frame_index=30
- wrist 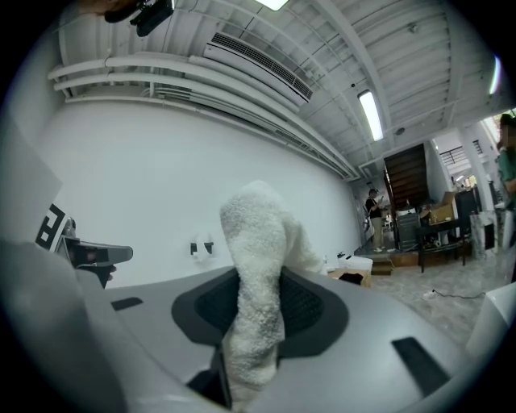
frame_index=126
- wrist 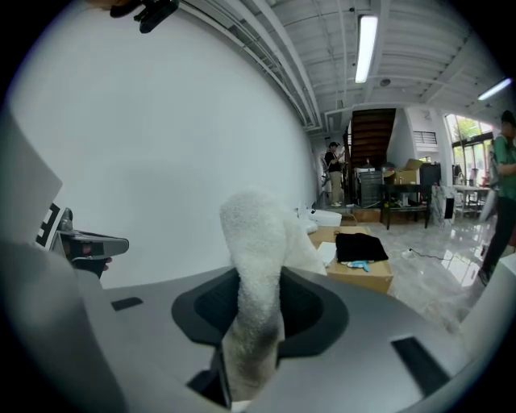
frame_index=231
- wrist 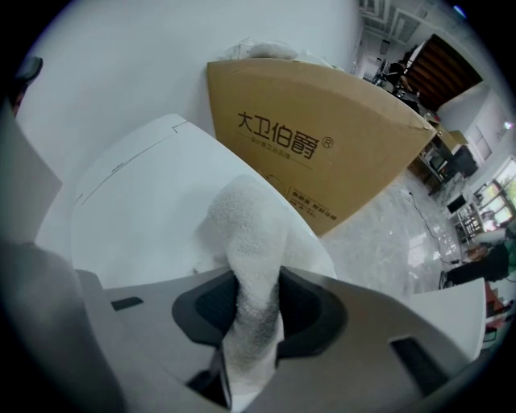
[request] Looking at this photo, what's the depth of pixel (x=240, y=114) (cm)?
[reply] 42.1 centimeters
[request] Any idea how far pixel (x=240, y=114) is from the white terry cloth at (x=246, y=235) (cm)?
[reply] 51.3 centimeters
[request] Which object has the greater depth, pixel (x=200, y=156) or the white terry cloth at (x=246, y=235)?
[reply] pixel (x=200, y=156)
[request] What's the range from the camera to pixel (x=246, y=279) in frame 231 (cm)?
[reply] 8.8 centimeters
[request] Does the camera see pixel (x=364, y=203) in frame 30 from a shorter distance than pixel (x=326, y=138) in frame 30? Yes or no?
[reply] no
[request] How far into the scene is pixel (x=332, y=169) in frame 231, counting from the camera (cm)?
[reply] 35.8 centimeters
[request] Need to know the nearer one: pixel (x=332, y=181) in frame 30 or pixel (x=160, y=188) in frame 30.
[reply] pixel (x=160, y=188) in frame 30
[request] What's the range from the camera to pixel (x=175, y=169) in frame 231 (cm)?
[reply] 18.4 centimeters
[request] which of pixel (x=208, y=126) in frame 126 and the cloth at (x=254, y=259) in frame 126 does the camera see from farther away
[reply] pixel (x=208, y=126) in frame 126
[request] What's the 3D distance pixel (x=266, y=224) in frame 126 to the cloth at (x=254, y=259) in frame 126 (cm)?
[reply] 3.0 centimeters
